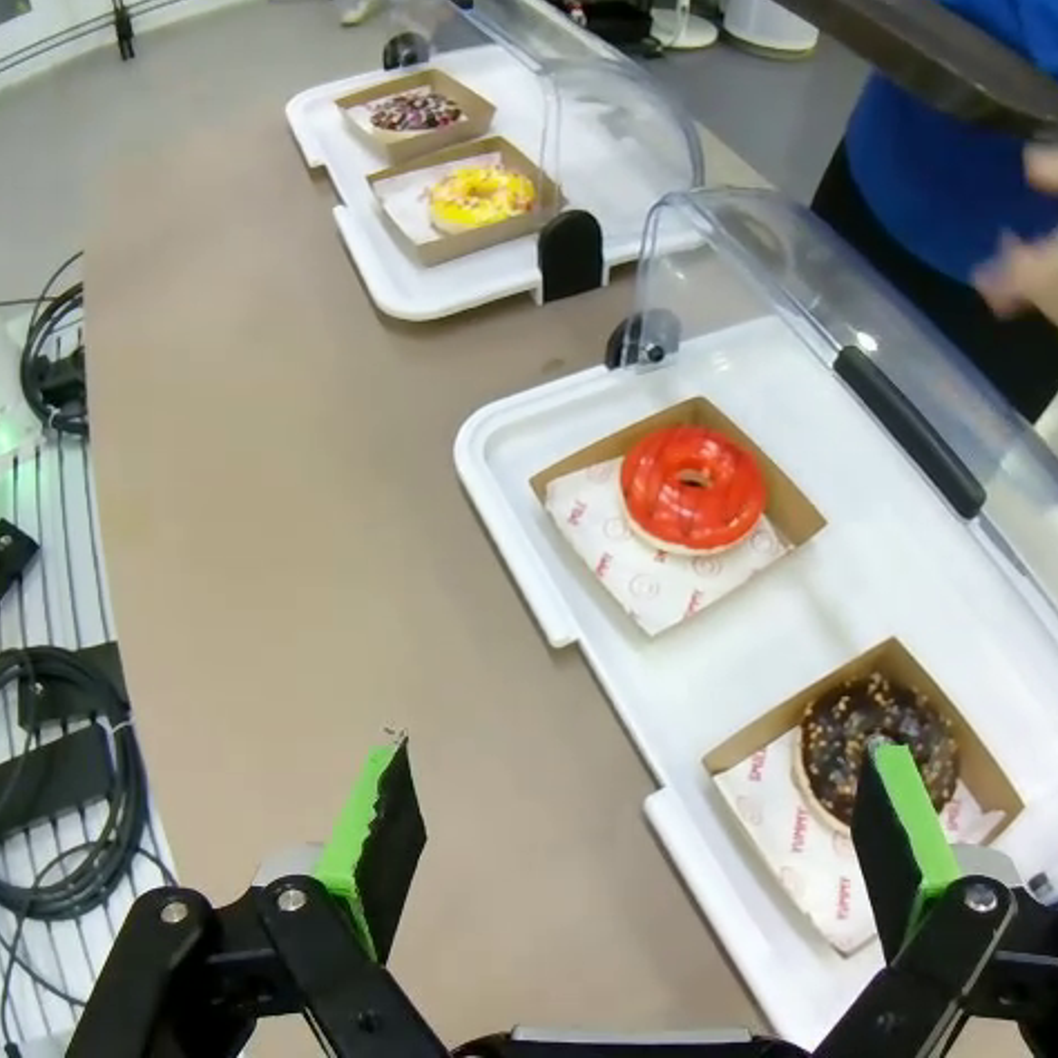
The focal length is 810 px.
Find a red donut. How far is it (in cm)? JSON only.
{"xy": [695, 494], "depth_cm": 48.6}
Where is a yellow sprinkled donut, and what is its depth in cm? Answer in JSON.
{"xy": [476, 197], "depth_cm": 66.1}
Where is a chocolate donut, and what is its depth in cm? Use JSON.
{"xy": [869, 710], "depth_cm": 42.2}
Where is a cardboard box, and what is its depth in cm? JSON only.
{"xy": [398, 143], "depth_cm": 71.4}
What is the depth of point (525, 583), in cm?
46.4
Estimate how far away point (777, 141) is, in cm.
244.5
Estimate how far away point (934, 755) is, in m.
0.406
